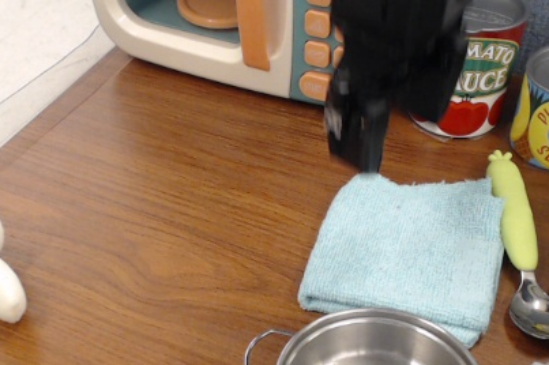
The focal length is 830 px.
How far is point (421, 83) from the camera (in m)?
0.439
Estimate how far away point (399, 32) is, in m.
0.375
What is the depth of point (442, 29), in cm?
39.8
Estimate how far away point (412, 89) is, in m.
0.446
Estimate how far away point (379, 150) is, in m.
0.406
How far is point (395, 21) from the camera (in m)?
0.373
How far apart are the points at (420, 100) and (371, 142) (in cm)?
7.1
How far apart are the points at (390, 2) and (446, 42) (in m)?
0.061
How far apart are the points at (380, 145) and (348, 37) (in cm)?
5.3
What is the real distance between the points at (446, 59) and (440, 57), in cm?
0.3
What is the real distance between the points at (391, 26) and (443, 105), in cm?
7.6
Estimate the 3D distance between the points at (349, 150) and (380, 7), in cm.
7.4
